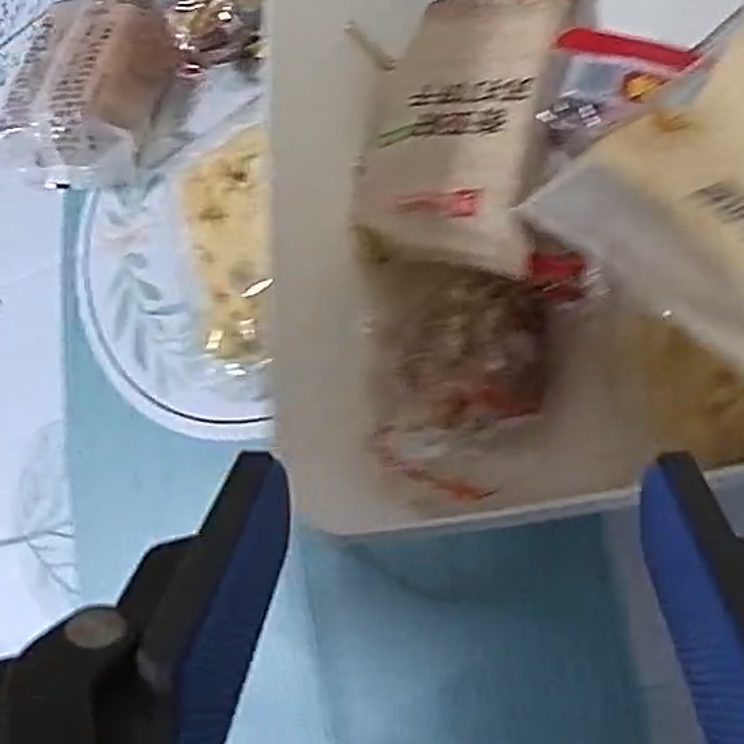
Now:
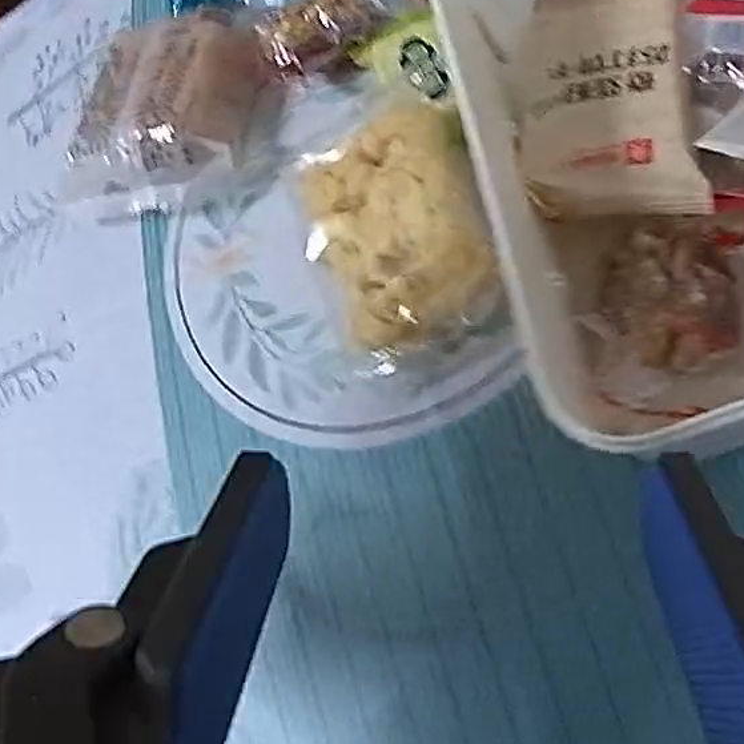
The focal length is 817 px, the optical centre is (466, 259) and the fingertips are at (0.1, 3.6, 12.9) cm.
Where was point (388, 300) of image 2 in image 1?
[233, 315]
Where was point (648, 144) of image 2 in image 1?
[476, 196]
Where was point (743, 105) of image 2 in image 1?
[566, 174]
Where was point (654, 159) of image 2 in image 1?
[478, 213]
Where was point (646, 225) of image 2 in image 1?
[464, 278]
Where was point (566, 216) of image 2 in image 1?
[391, 257]
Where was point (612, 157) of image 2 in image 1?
[438, 206]
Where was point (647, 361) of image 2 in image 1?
[432, 422]
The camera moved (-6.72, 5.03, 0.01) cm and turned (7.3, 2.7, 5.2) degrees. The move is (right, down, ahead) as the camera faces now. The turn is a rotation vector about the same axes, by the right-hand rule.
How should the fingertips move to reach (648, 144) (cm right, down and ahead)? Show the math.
In image 1: (476, 196)
Lens distortion: small
Without the rotation = (476, 196) rotated by (-7.3, -2.7, -5.2) degrees = (436, 301)
Disparity in x = 436 - 648 = -212 px
Pixels from centre = 436 - 466 = -30 px
Depth = (focal length * move right - pixels from centre * move ahead) / disparity = (817 * (-6.72) - (-30) * 0.01) / (-212) = (-5490.24 - (-0.3)) / (-212) = -5489.94 / (-212) = 25.9 cm
Right of the camera = (x - centre x) * depth / focal length = (648 - 466) * 25.9 / 817 = 5.8 cm
Down from the camera = (y - centre y) * depth / focal length = (144 - 259) * 25.9 / 817 = -3.6 cm
From the fingertips = (right, down, depth) - fingertips = (5.8, -3.6, 25.9) - (0.1, 3.6, 12.9) = (5.7, -7.2, 13.0) cm
Is that point where the fingertips would close? no
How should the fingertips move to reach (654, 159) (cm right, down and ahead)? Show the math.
In image 1: (478, 213)
Lens distortion: small
Without the rotation = (478, 213) rotated by (-7.3, -2.7, -5.2) degrees = (440, 318)
Disparity in x = 440 - 654 = -214 px
Pixels from centre = 440 - 466 = -26 px
Depth = (focal length * move right - pixels from centre * move ahead) / disparity = (817 * (-6.72) - (-26) * 0.01) / (-214) = (-5490.24 - (-0.26)) / (-214) = -5489.98 / (-214) = 25.7 cm
Right of the camera = (x - centre x) * depth / focal length = (654 - 466) * 25.7 / 817 = 5.9 cm
Down from the camera = (y - centre y) * depth / focal length = (159 - 259) * 25.7 / 817 = -3.1 cm
From the fingertips = (right, down, depth) - fingertips = (5.9, -3.1, 25.7) - (0.1, 3.6, 12.9) = (5.8, -6.7, 12.8) cm
Is that point where the fingertips would close? no
